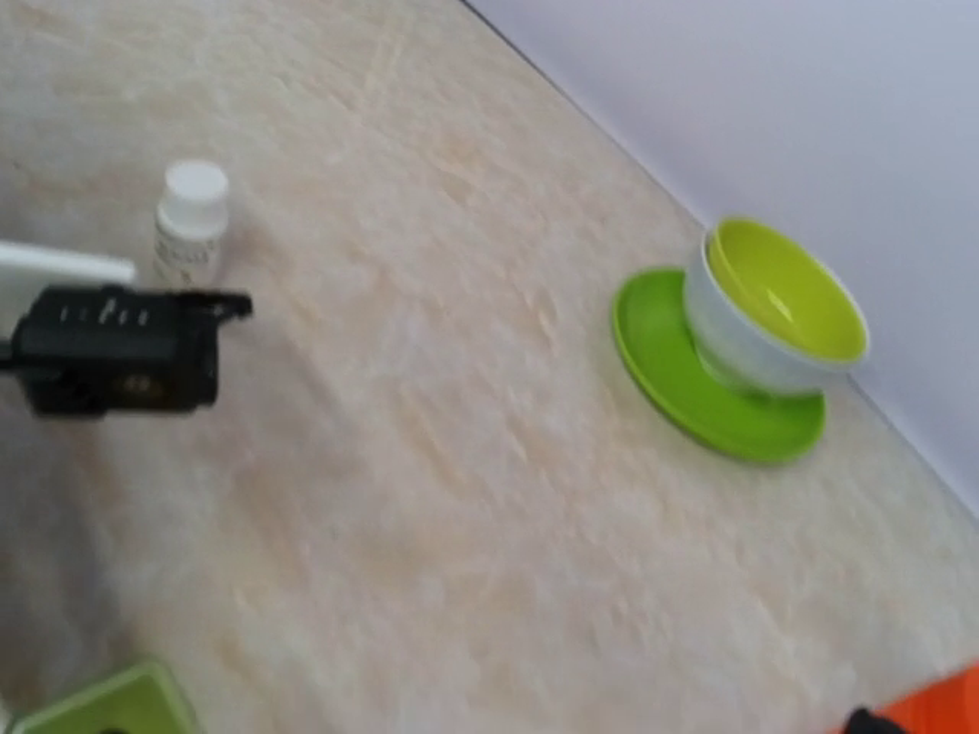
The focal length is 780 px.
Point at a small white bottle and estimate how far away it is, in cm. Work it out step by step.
Position in the image: (191, 210)
Opposite edges: (157, 221), (227, 226)
Size in the image = √((227 − 157)² + (226 − 221)²) = 70 px
True size ≈ 3.2 cm
Depth = focal length × true size ÷ size in the image = 780 × 3.2 ÷ 70 = 35.7 cm
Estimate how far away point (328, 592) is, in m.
0.295
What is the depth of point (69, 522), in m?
0.272
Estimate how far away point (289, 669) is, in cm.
26.9
